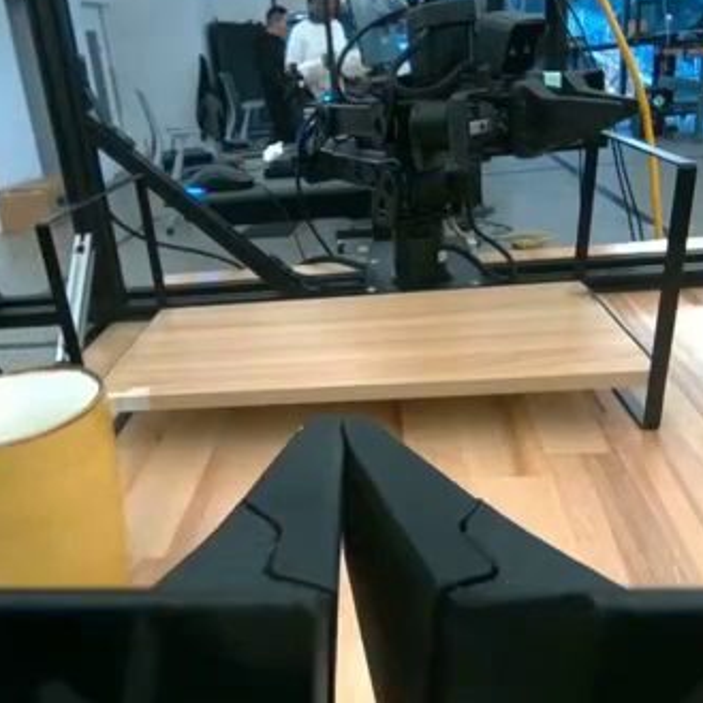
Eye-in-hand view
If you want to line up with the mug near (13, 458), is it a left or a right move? left
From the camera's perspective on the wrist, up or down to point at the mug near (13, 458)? down
